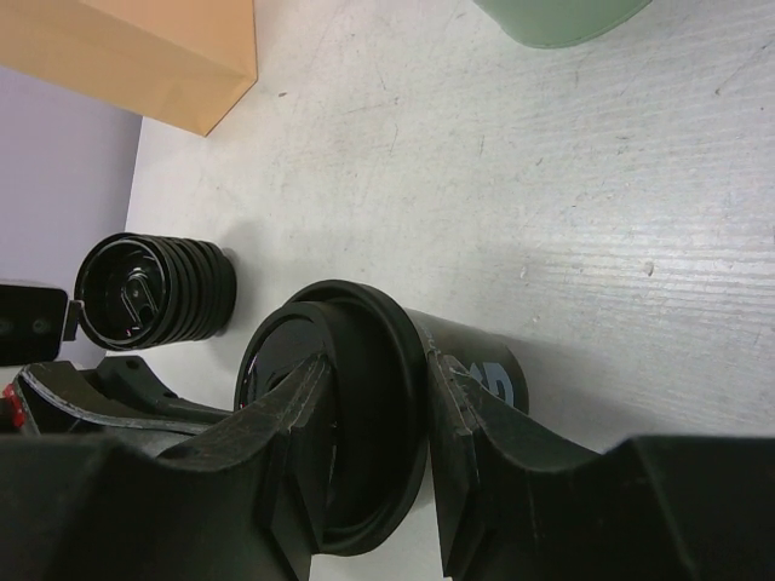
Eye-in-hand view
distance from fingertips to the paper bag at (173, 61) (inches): 15
